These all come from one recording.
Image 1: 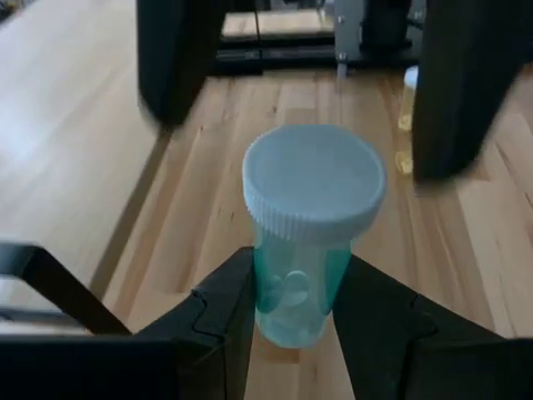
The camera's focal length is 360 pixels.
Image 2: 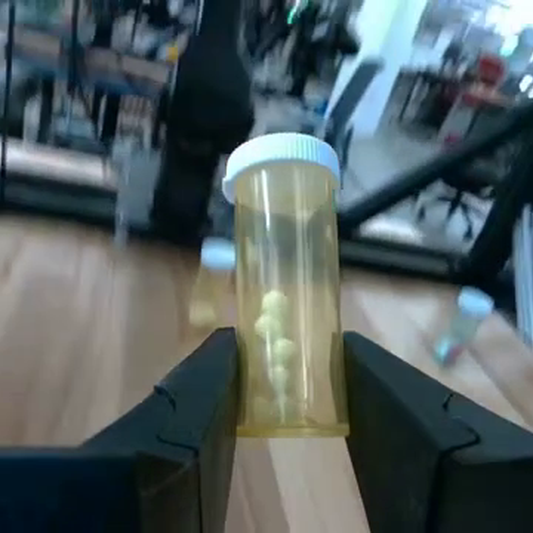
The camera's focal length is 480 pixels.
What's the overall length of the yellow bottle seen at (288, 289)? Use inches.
2.8 inches
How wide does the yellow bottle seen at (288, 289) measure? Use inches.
0.9 inches
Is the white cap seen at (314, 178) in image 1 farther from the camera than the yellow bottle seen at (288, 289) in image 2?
No
